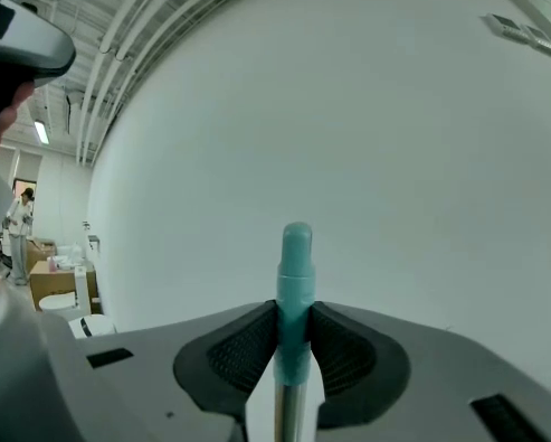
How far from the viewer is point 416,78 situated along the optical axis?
0.16 metres

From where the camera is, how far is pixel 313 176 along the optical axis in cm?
22.8

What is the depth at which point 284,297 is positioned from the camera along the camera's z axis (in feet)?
0.33

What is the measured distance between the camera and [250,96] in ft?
1.01

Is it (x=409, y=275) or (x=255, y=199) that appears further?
(x=255, y=199)

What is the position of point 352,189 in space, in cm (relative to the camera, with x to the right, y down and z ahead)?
(9.9, -4.0, 20.0)

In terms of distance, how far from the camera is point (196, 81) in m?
0.46

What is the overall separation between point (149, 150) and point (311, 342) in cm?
79.8

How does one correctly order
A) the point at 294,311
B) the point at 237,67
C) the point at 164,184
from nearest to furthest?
the point at 294,311
the point at 237,67
the point at 164,184

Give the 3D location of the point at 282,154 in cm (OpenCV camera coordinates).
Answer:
(1.0, -10.5, 25.6)

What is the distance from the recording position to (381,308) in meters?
0.17

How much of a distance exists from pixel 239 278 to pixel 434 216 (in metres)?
0.29

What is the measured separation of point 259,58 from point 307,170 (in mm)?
348

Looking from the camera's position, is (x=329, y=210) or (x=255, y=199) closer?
(x=329, y=210)

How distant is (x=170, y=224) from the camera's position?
0.40 meters

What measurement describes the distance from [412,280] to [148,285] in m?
0.64

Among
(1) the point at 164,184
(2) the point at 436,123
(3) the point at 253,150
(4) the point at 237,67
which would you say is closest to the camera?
(2) the point at 436,123

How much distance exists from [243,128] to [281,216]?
0.20m

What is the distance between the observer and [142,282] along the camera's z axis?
0.47m

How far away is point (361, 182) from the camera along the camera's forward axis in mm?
195

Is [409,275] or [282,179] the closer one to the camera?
[409,275]

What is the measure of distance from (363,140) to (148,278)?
636mm

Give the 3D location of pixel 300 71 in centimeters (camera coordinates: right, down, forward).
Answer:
(4.2, -28.9, 25.7)
